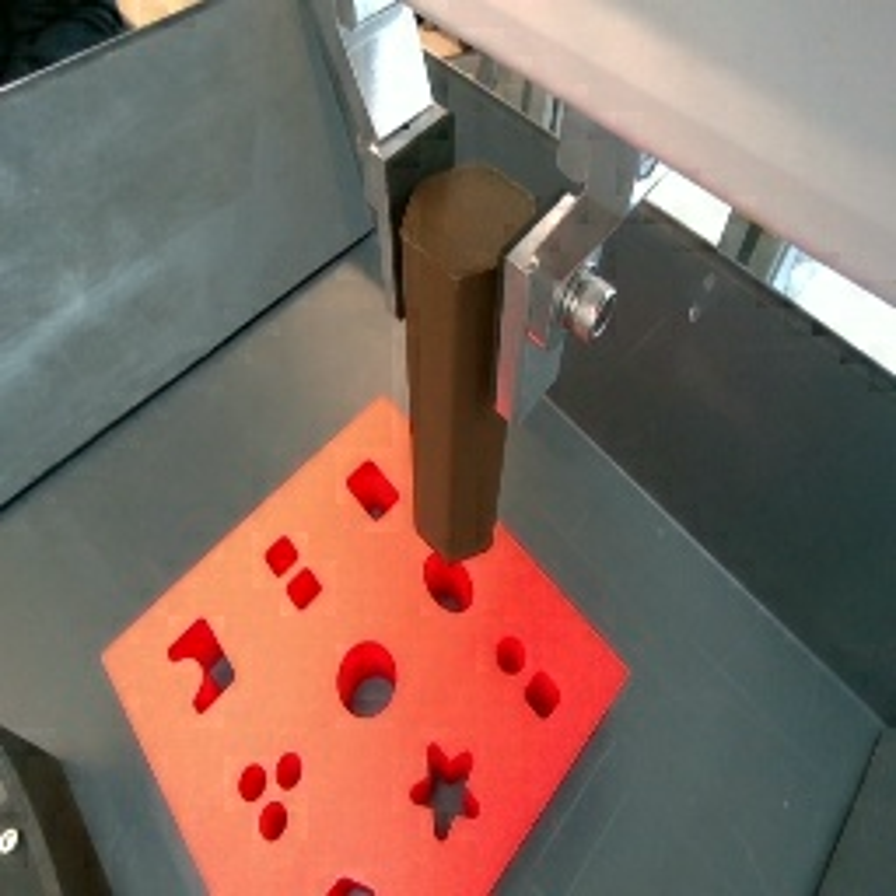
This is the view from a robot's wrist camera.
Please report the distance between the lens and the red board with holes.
32.2 centimetres
